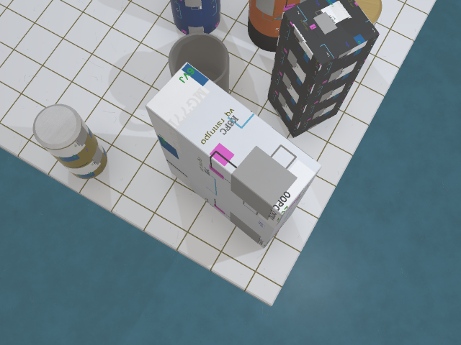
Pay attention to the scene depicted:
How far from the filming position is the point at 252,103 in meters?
0.71

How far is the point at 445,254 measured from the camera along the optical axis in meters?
1.38

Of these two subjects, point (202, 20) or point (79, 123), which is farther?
point (202, 20)

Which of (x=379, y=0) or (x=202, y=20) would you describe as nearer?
(x=379, y=0)

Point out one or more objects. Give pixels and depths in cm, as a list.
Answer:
- can (70,141): 55.1 cm

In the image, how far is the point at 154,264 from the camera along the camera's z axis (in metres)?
1.37

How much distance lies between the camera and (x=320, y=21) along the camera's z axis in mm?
505

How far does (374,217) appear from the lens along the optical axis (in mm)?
1405

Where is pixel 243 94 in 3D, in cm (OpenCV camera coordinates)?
(1.9, -10.9, 71.0)

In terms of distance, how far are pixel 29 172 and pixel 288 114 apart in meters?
1.01

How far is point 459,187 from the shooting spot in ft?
4.69

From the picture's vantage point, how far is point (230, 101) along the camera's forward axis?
18.25 inches

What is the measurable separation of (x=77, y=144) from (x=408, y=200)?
3.574 ft

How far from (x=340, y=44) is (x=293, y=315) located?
97.5 centimetres

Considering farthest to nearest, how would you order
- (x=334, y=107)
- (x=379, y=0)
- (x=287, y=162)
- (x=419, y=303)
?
(x=419, y=303) → (x=334, y=107) → (x=379, y=0) → (x=287, y=162)

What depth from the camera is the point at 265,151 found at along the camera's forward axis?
1.478 ft

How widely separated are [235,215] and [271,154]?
17.0 centimetres

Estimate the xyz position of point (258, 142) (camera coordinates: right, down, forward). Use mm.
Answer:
(25, -27, 453)
